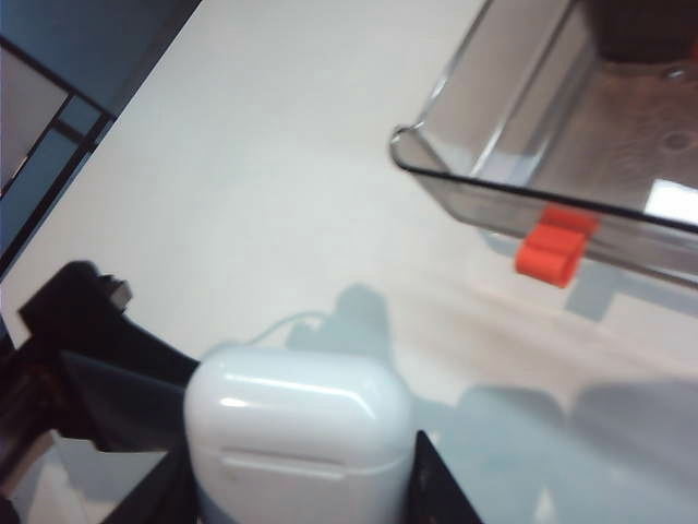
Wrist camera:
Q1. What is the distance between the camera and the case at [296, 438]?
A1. Estimated at 82 millimetres.

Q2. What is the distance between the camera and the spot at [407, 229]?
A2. Estimated at 288 millimetres.

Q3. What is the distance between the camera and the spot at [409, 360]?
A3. Estimated at 246 millimetres.

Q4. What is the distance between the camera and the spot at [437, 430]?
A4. Estimated at 221 millimetres.

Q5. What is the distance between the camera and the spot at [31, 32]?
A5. Estimated at 2371 millimetres.

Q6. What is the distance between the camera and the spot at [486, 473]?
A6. Estimated at 201 millimetres.

